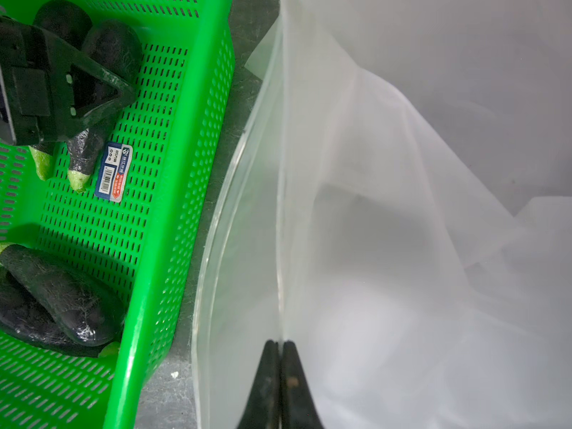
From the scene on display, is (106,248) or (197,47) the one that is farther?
(106,248)

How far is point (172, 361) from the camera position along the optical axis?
223 millimetres

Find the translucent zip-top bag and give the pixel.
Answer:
(399, 223)

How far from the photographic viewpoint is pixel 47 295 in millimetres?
200

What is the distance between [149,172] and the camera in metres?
0.230

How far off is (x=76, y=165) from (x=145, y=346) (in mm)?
192

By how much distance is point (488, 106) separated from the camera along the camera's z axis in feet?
0.626

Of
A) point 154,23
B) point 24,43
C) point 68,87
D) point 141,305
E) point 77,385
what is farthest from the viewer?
point 154,23

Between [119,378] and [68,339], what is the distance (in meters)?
0.135

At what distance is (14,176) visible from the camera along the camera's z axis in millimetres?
240

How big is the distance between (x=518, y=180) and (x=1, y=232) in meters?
0.470

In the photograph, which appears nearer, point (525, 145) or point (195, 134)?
point (195, 134)

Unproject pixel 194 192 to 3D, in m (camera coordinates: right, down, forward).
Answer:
(-0.070, -0.015, 0.182)

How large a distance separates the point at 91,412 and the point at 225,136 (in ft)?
0.766

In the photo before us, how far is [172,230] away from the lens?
12.9 centimetres

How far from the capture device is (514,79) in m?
0.189

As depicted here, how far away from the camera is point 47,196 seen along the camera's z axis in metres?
0.250

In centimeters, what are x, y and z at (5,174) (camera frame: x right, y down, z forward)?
(-27.8, -3.7, 23.5)
